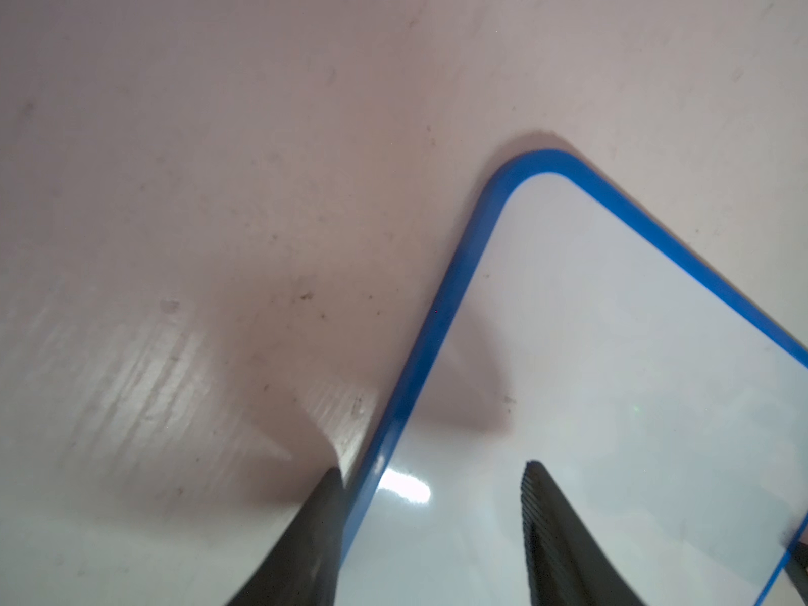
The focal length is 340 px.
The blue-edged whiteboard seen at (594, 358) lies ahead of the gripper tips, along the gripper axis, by 3.4 centimeters.
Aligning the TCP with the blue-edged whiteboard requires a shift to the right.
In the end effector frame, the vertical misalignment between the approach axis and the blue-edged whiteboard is 1.8 centimeters up.
